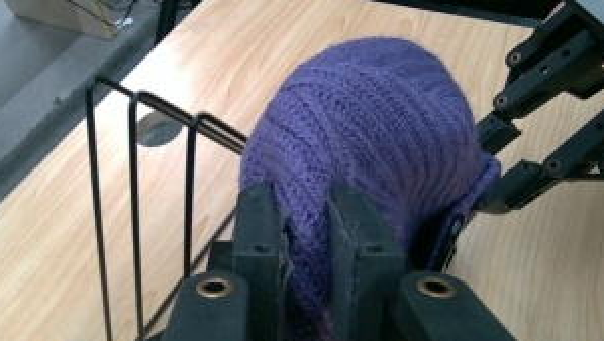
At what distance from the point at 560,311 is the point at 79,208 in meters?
0.36

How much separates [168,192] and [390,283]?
0.31 metres

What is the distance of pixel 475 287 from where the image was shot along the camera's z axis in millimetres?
295

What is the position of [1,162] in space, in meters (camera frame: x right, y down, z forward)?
(-0.878, -0.026, 1.190)

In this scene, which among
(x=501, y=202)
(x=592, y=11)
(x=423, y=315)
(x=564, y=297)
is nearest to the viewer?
(x=423, y=315)

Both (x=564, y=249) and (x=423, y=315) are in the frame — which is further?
(x=564, y=249)

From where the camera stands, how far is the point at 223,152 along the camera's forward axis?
0.38 metres

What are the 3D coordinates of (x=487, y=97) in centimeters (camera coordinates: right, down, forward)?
(15.7, -6.2, 39.7)

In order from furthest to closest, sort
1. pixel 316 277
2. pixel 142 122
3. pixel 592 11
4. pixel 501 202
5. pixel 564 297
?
pixel 142 122 > pixel 564 297 > pixel 501 202 > pixel 592 11 > pixel 316 277

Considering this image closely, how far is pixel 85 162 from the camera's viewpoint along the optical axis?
390mm

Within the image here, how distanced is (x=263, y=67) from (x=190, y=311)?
40.7 cm

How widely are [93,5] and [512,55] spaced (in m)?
1.51

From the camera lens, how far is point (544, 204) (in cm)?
32.9

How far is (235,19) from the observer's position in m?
0.51

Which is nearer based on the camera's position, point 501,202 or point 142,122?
point 501,202

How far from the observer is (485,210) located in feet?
0.79

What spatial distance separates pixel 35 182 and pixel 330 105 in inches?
14.73

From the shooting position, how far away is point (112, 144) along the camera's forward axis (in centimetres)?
40.2

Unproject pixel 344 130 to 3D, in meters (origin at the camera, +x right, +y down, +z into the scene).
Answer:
(0.010, -0.009, 0.105)

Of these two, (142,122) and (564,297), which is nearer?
(564,297)

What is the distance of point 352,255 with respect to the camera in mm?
78

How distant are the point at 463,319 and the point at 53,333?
1.047 ft

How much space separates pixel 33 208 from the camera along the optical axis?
0.36 metres
